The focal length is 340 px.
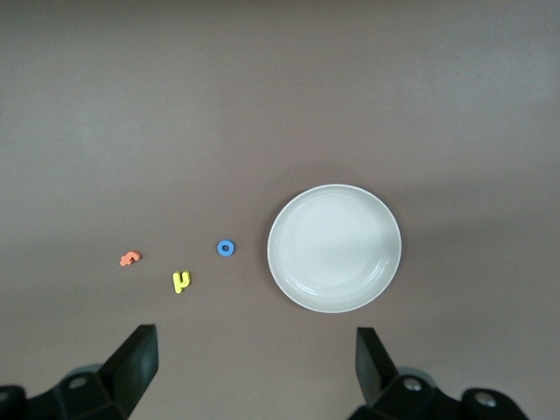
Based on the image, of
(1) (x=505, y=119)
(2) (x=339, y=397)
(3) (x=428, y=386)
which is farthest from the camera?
(2) (x=339, y=397)

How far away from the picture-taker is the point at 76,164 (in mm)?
497

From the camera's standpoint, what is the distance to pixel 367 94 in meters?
0.481

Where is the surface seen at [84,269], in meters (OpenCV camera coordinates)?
(-0.310, 0.091, 0.527)

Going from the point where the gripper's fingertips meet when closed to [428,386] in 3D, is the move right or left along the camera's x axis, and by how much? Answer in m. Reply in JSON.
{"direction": "right", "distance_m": 0.056}

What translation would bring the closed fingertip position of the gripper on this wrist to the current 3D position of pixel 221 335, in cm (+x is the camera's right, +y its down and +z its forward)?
(-8.7, 14.2, 38.6)

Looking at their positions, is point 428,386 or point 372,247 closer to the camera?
point 428,386

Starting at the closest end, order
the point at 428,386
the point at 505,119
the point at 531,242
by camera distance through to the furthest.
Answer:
the point at 428,386 < the point at 505,119 < the point at 531,242

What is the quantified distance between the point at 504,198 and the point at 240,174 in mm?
400

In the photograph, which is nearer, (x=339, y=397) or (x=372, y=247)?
(x=372, y=247)

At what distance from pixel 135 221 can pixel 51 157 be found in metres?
0.152

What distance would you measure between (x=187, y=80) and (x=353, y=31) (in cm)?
24.1

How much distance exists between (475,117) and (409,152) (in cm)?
10.6

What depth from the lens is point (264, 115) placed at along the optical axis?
1.593ft

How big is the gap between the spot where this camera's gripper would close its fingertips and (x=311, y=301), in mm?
372

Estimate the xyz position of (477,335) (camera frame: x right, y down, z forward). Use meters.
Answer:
(0.319, 0.203, 0.549)

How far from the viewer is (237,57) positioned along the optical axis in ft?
1.545

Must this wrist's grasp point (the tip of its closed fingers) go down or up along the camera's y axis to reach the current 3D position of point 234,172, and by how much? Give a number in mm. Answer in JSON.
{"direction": "up", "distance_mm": 117}

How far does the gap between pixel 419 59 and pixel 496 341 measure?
463 millimetres

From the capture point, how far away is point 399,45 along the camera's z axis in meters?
0.469

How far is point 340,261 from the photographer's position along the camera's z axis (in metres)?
0.524

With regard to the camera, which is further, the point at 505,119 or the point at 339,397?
the point at 339,397

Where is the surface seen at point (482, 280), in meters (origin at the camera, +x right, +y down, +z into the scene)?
(0.317, 0.109, 0.532)

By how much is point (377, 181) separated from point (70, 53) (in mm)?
474

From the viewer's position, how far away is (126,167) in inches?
19.62

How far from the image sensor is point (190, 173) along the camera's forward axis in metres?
0.500

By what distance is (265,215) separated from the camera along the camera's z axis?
0.513 metres
